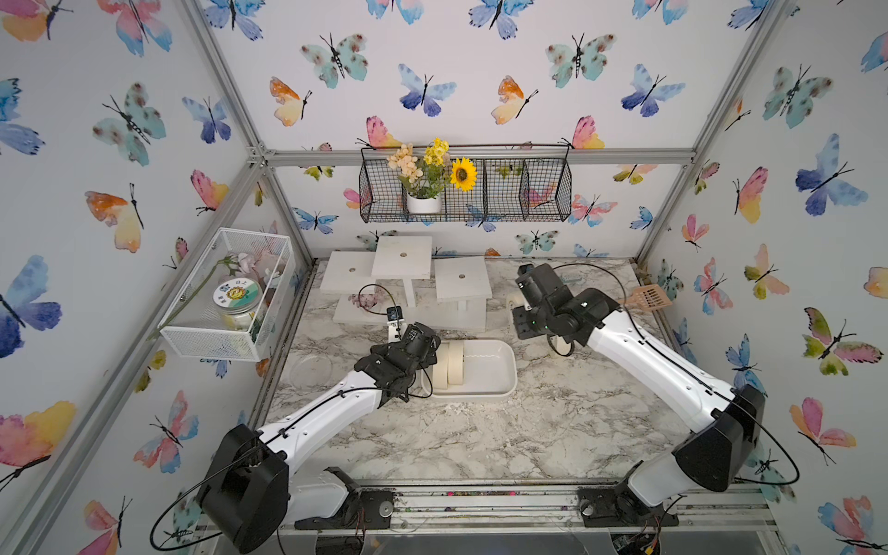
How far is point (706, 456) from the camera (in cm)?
43.3
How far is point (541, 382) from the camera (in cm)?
94.4
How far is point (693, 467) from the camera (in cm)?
46.4
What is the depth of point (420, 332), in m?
0.640
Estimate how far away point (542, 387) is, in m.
0.938
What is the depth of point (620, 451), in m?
0.835
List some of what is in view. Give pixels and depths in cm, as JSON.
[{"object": "aluminium base rail", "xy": [713, 510], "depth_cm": 75.8}]
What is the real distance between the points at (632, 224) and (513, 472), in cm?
85.9
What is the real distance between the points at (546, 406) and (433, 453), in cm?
31.0
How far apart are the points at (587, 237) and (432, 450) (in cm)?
83.5
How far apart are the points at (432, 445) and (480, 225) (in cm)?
69.5
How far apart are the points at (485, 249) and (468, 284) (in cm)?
33.7
